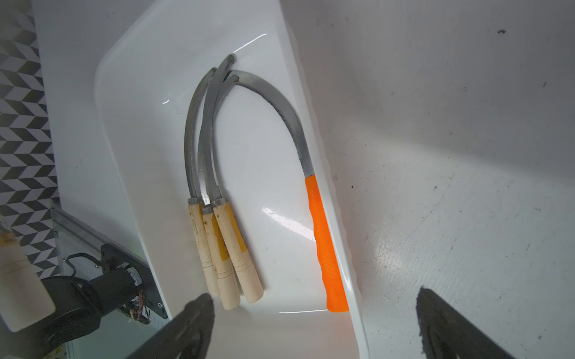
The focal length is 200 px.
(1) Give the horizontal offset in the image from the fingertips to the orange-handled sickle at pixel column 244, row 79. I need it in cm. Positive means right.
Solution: -6.1
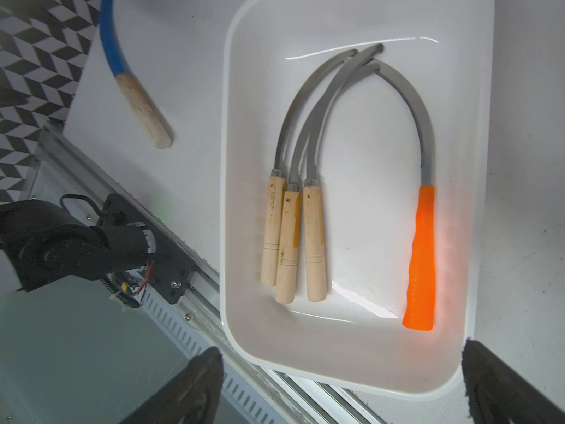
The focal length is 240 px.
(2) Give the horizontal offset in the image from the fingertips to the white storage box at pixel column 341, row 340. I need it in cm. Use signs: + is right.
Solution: +2.0
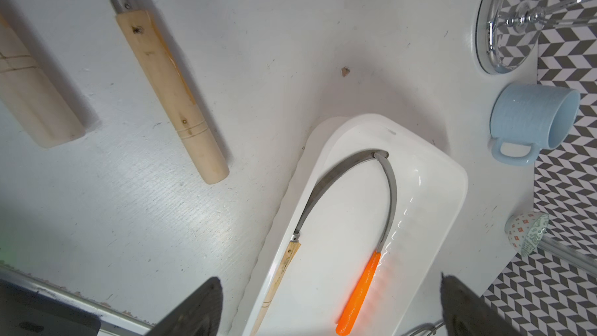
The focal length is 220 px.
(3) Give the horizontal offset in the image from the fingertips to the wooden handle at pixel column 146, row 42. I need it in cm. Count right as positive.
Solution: -12.4
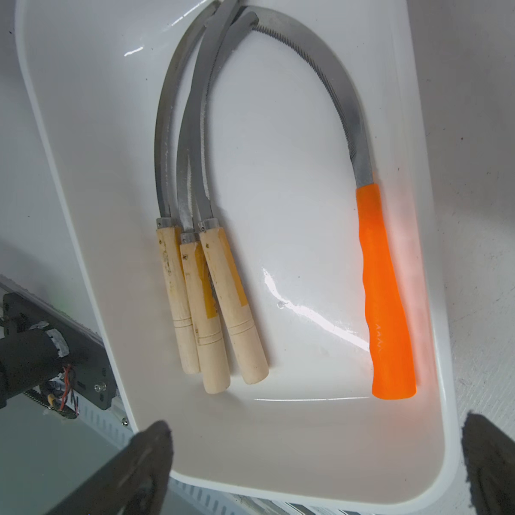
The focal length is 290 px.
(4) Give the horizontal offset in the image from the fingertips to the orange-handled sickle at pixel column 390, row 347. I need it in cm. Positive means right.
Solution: +6.4
